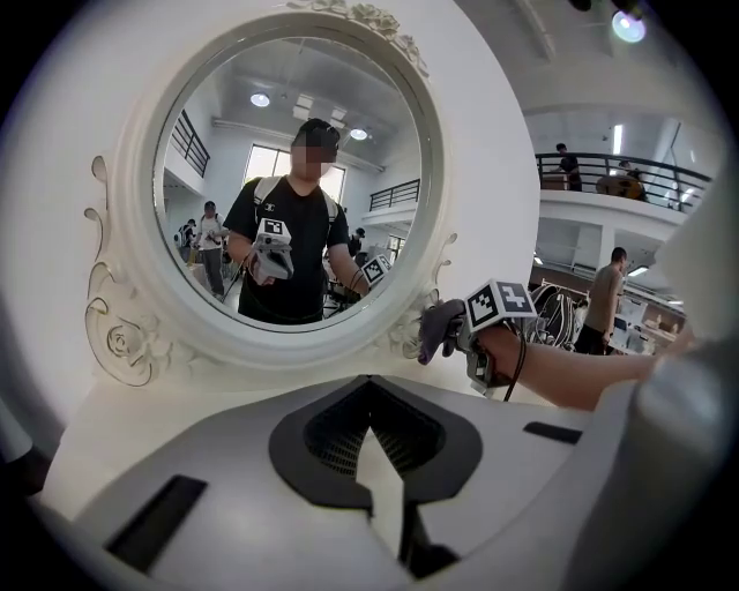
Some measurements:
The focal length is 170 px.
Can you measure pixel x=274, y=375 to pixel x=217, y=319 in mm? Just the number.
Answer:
115
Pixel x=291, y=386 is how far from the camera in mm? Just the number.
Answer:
251
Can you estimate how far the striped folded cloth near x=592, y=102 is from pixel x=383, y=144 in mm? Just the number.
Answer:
no striped folded cloth visible
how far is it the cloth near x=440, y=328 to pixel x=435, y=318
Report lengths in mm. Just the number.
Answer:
25
